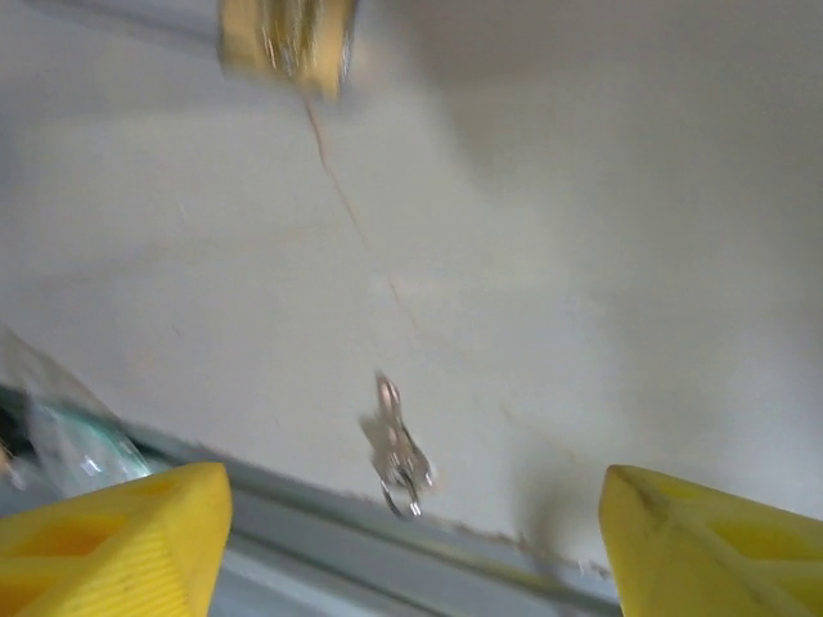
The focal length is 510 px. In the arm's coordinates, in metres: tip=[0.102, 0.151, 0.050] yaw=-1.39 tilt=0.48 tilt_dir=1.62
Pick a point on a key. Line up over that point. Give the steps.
Key: at (399, 450)
Going straight down, the gripper lands at: (491, 382)
Gap right in the picture ≈ -0.027 m
Gap up in the picture ≈ -0.032 m
Picture right, in the arm's axes = (cos(yaw), sin(yaw)) = (cos(-1.39), sin(-1.39)) = (0.180, -0.984)
Picture up, in the arm's axes = (-sin(yaw), cos(yaw)) = (0.984, 0.180)
Move = gap right * picture right + gap up * picture up = -0.027 * (0.180, -0.984) + (-0.032) * (0.984, 0.180) = (-0.036, 0.021) m
Target = tip + move = (0.102, 0.151) + (-0.036, 0.021) = (0.066, 0.172) m
Distance to move = sqrt((-0.036)^2 + 0.021^2) = 0.042 m
Lined up before moving (within 0.02 m)? 0.042 >= 0.02, so no
